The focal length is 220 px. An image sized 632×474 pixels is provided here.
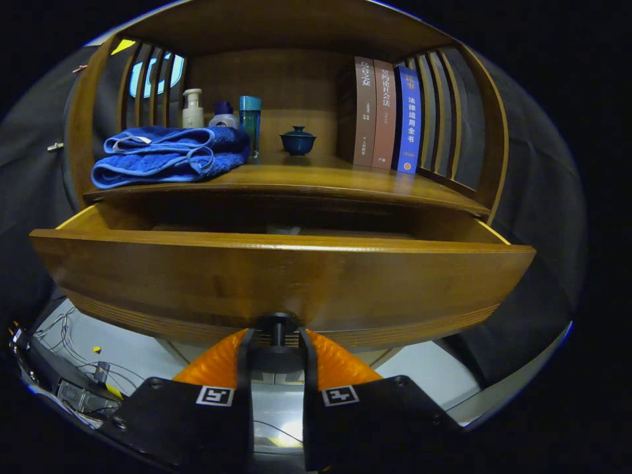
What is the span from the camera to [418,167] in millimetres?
375

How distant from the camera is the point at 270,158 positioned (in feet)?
1.120

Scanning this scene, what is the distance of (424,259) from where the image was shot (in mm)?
133

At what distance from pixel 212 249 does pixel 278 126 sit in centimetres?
45.7

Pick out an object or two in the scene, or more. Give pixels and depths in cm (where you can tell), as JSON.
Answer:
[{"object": "lidded cup", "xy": [297, 140], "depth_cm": 36.2}, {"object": "folded blue towel", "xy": [169, 157], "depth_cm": 16.5}, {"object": "dark knob", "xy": [278, 326]}]

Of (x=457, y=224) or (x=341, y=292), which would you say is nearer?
(x=341, y=292)

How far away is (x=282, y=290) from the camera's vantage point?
131 millimetres

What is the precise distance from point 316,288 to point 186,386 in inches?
3.91

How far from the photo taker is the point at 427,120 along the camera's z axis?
32.2 cm

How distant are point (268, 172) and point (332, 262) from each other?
162 millimetres

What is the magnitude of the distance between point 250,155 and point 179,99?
0.279 metres

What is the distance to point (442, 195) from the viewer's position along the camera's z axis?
0.235 m

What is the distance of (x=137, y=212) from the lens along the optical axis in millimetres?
246

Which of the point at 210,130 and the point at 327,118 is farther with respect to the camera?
the point at 327,118

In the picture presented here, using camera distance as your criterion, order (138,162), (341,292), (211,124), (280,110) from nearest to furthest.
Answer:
1. (341,292)
2. (138,162)
3. (211,124)
4. (280,110)

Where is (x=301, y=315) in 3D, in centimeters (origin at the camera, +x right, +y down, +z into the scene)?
(-0.8, 6.3, 14.2)

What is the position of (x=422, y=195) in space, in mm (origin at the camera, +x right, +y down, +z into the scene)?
(119, -53, 215)

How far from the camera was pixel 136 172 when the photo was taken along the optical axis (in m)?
0.157
